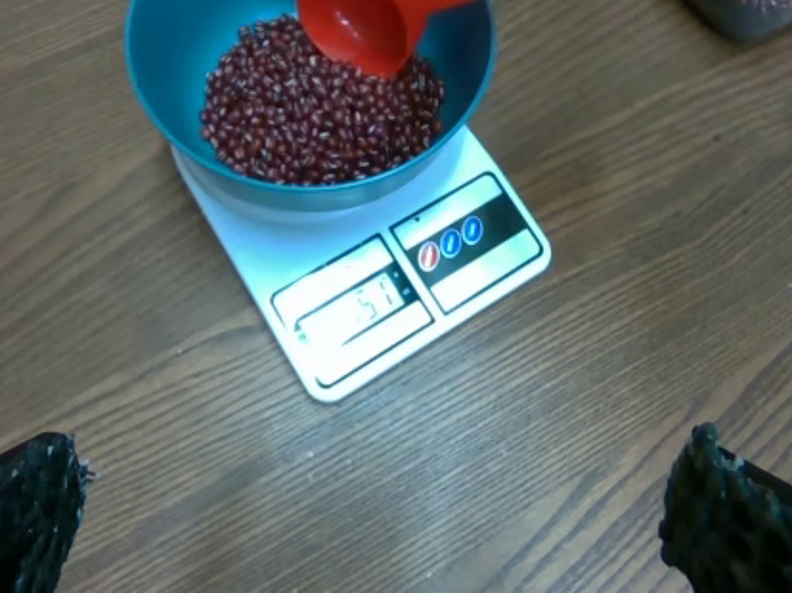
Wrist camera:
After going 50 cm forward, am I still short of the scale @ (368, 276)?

No.

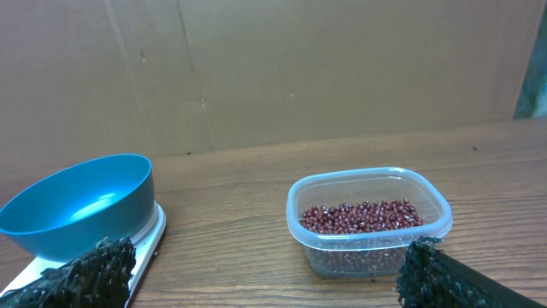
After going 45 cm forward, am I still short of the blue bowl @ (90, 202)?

No.

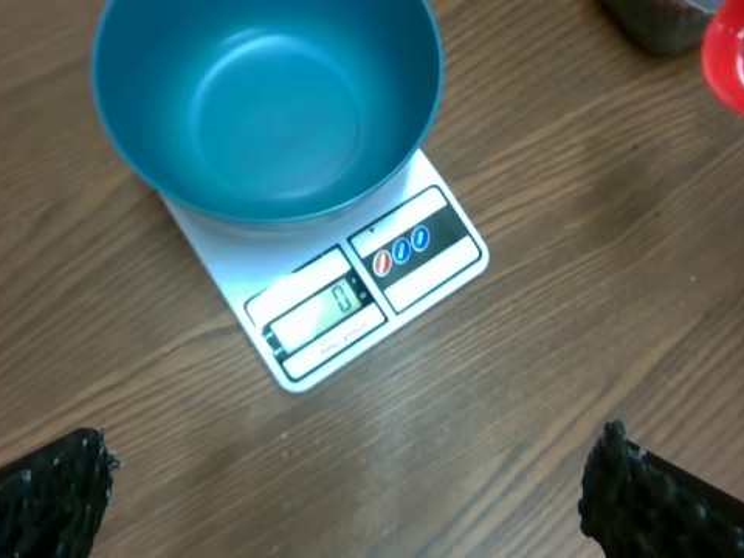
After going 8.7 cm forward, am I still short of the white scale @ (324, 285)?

Yes.

